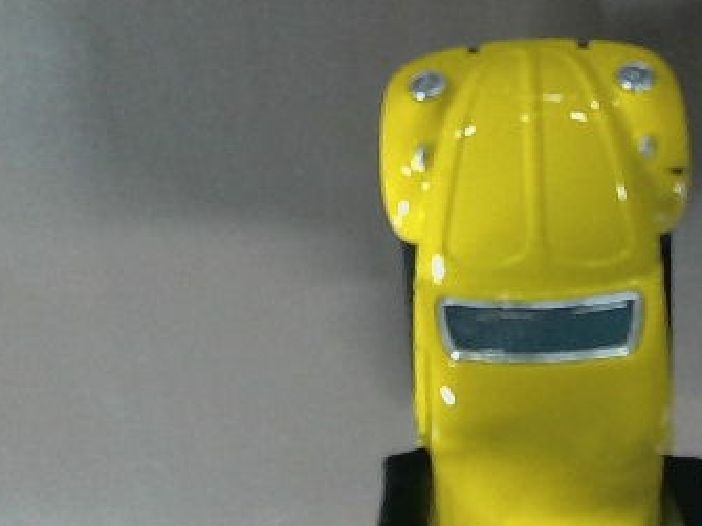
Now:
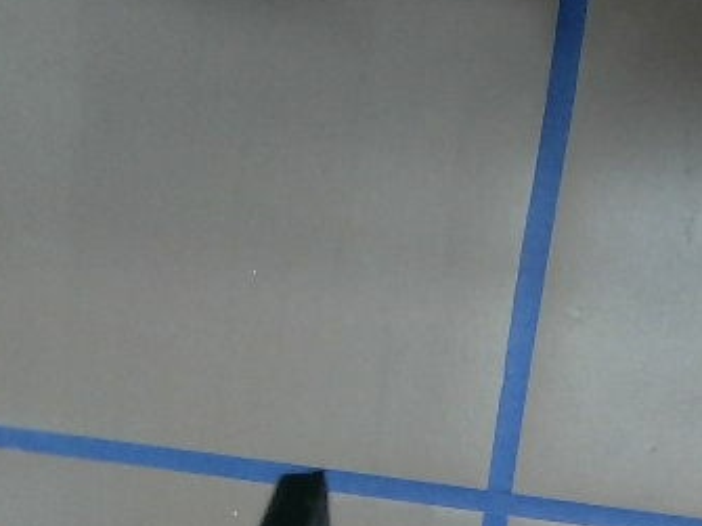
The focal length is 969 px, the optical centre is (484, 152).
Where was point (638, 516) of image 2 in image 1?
out of view
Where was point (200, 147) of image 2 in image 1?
[270, 67]
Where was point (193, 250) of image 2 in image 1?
[299, 239]
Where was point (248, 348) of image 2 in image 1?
hidden
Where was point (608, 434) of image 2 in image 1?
out of view
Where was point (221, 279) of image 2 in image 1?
[353, 277]
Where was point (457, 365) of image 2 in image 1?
out of view
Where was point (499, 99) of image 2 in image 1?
out of view
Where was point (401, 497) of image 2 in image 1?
out of view
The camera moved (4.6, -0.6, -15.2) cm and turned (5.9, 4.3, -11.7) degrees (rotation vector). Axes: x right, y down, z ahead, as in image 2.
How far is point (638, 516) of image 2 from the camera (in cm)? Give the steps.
Match in image 1: out of view, so can't triangulate
Depth by eye ≈ 38.8 cm
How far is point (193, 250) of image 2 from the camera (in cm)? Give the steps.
Match in image 1: (299, 239)
Lens distortion: small
Corrected for the turn = (299, 239) rotated by (-5.9, -4.3, 11.7) degrees = (195, 294)
Disparity in y = 294 − 250 = 44 px
Pixels from centre = 294 − 152 = 142 px
Depth = (focal length × move down − pixels from centre × move ahead) / disparity = (969 × (-0.6) − 142 × (-15.2)) / 44 = (-581.4 − (-2158.4)) / 44 = 1577 / 44 = 35.8 cm
